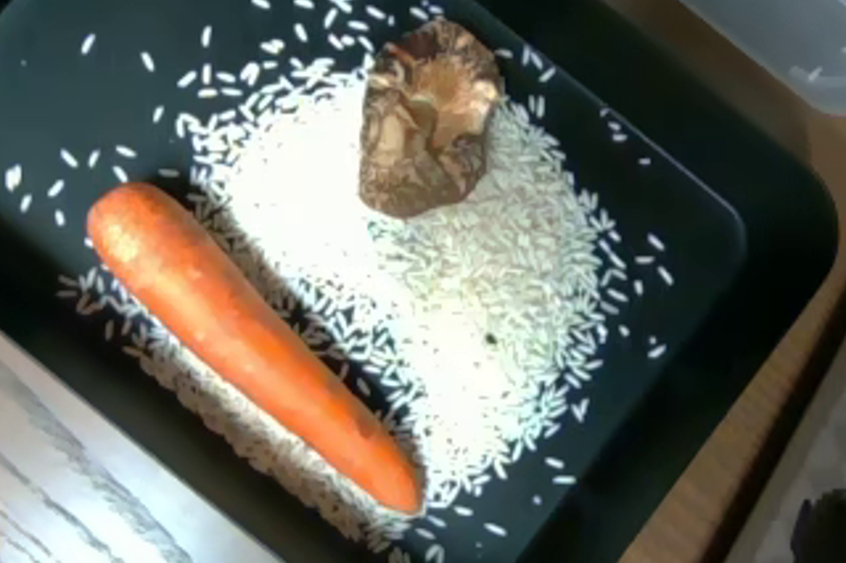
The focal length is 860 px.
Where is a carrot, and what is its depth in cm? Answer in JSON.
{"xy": [157, 247], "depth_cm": 25.1}
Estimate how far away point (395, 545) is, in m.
0.28
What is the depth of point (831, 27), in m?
0.25
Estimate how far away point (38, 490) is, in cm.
27.6
